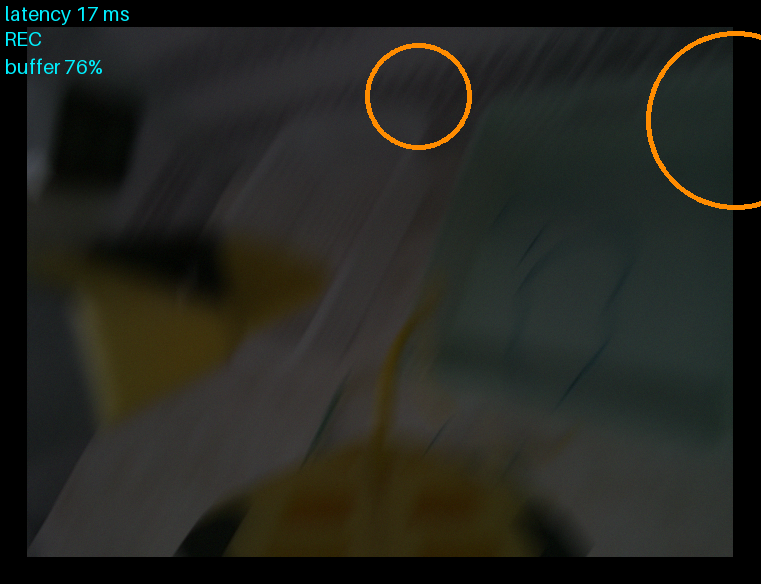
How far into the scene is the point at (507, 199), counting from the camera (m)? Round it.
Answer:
0.52
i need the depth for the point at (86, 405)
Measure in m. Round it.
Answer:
0.11
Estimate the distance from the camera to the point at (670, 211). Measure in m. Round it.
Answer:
0.42
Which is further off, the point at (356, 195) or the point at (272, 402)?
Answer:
point at (356, 195)
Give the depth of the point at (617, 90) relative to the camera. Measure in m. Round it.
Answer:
0.43
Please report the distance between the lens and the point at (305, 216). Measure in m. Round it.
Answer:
0.68
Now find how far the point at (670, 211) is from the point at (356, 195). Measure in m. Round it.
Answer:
0.41
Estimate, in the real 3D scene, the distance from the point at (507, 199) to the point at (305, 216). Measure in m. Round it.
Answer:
0.32
